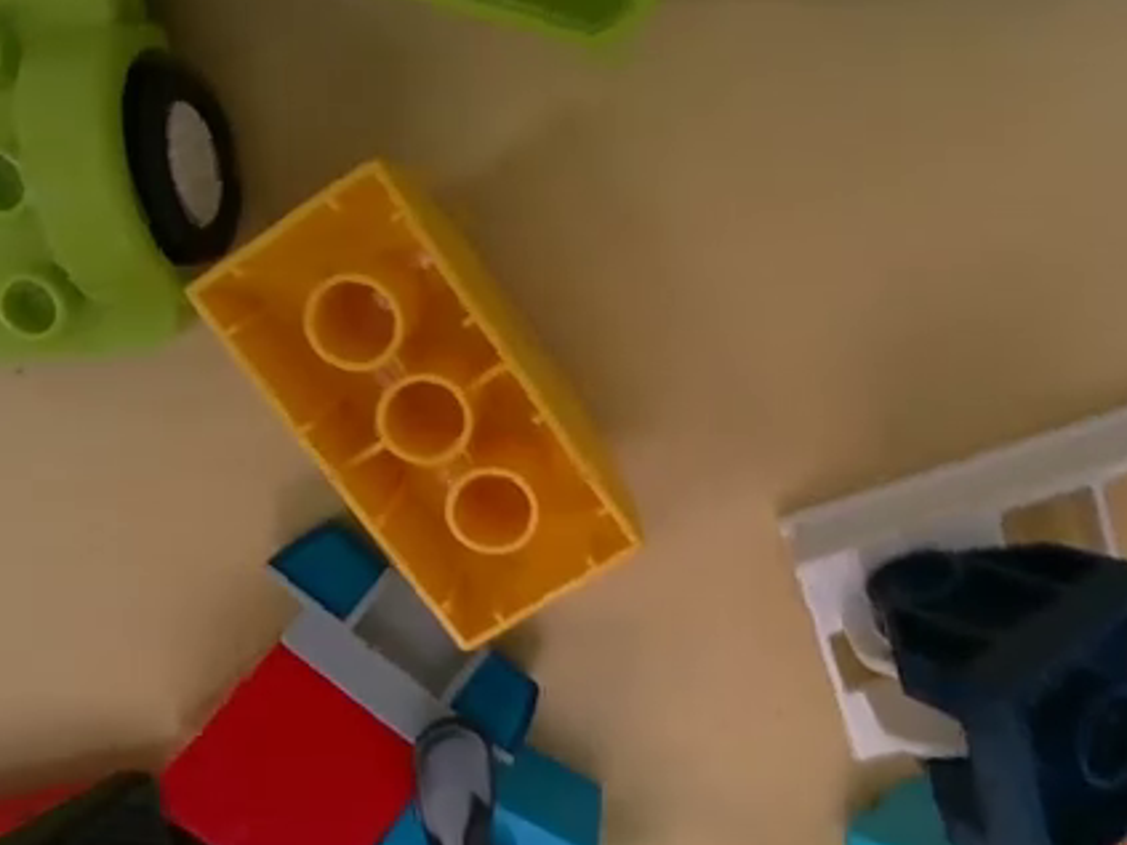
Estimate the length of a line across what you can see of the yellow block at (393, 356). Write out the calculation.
Real size ≈ 6.4 cm
Edges: (285, 217), (569, 584)
Size in the image = √((569 − 285)² + (584 − 217)²) = 464 px
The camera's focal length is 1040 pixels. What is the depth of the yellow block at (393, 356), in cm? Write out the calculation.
Depth = focal length × real size ÷ size in the image = 1040 × 6.4 ÷ 464 = 14.3 cm
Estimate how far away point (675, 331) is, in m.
0.166
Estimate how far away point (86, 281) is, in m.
0.135
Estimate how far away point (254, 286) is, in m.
0.144
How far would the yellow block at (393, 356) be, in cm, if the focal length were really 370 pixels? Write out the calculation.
Depth = focal length × real size ÷ size in the image = 370 × 6.4 ÷ 464 = 5.1 cm
